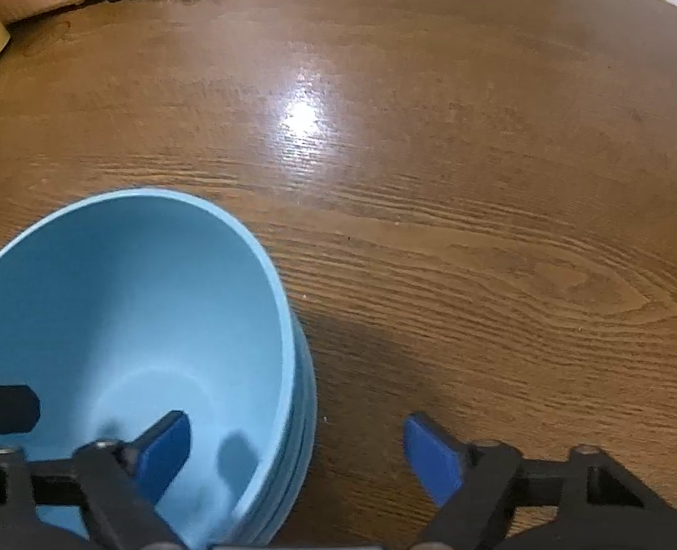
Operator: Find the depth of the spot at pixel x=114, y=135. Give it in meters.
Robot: 0.342 meters
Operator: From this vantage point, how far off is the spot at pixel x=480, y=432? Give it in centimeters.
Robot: 20.7 centimeters
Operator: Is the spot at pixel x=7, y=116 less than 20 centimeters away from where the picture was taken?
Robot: no
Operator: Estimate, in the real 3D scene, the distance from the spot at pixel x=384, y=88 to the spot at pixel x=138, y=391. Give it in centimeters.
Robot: 26.9 centimeters
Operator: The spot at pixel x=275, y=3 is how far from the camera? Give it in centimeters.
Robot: 41.2 centimeters
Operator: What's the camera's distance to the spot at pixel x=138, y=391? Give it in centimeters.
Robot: 18.0 centimeters
